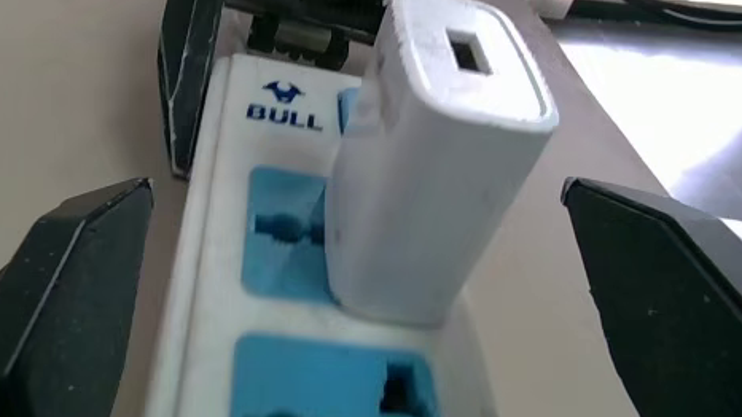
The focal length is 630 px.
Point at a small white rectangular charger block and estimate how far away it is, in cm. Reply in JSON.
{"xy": [451, 123], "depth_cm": 8.8}
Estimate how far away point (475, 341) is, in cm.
11.0
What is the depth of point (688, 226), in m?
0.075
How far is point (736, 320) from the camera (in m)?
0.064
